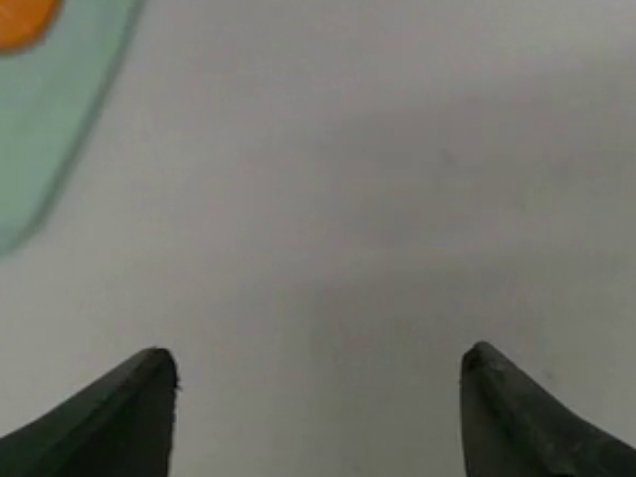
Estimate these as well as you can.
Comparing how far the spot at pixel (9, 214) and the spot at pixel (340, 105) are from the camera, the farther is the spot at pixel (9, 214).
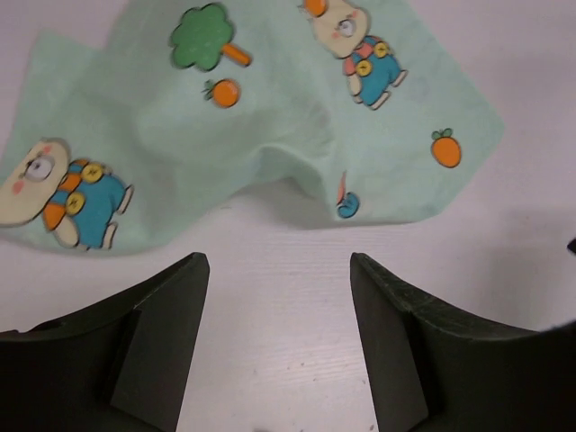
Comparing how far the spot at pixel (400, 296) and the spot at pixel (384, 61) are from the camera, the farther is the spot at pixel (384, 61).
